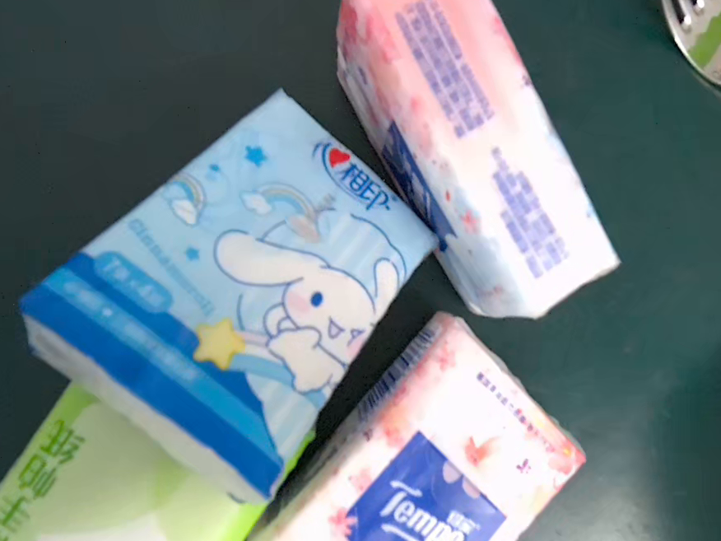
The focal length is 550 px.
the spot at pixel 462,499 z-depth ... 4.6 in
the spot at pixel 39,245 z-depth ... 6.2 in
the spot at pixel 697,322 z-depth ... 6.4 in
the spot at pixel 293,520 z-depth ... 4.7 in
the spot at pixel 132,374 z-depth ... 4.2 in
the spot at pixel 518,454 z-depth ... 4.7 in
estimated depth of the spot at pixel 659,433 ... 6.4 in
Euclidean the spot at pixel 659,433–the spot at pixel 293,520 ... 4.7 in
